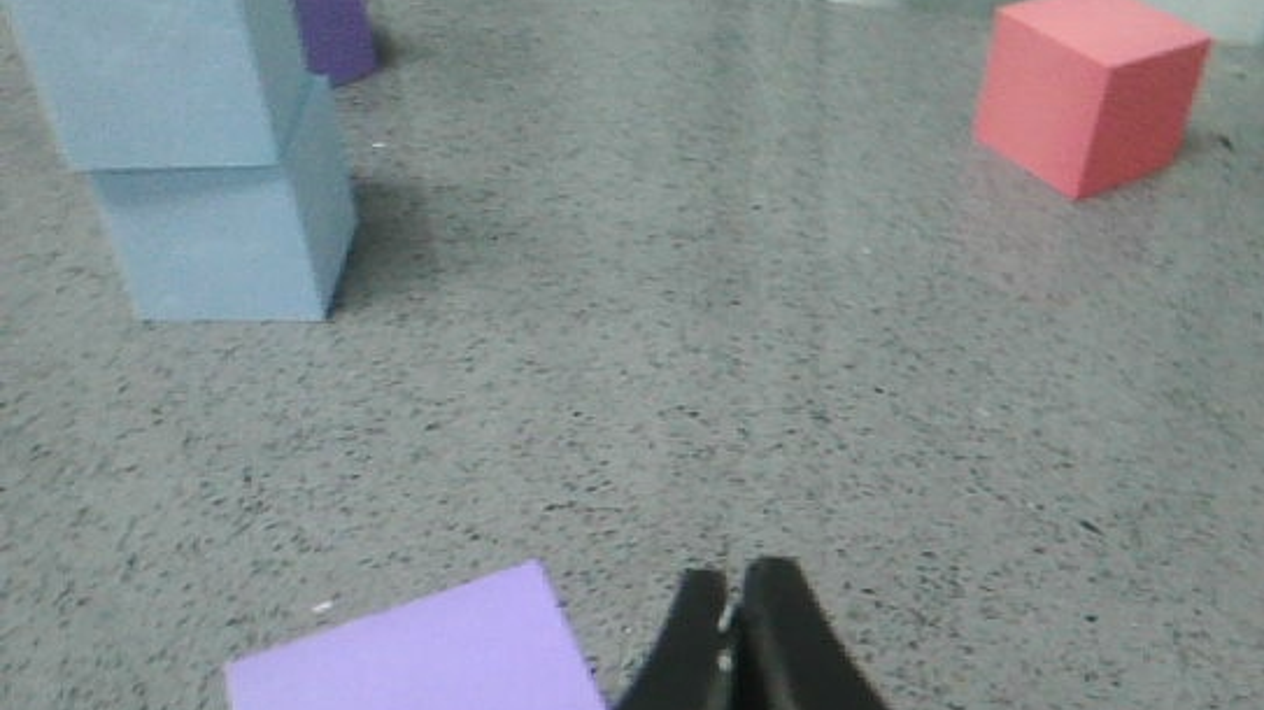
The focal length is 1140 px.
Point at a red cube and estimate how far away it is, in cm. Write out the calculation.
Pixel: (1095, 73)
Edge pixels: (987, 61), (1186, 120)
Size in pixels = sqrt((1186 - 987)^2 + (120 - 61)^2) = 208 px
Physical size: about 8.6 cm
Depth = focal length * physical size / size in pixels = 1140 * 8.6 / 208 = 47.1 cm
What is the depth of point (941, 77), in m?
0.55
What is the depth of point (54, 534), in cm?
31.2
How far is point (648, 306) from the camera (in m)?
0.40
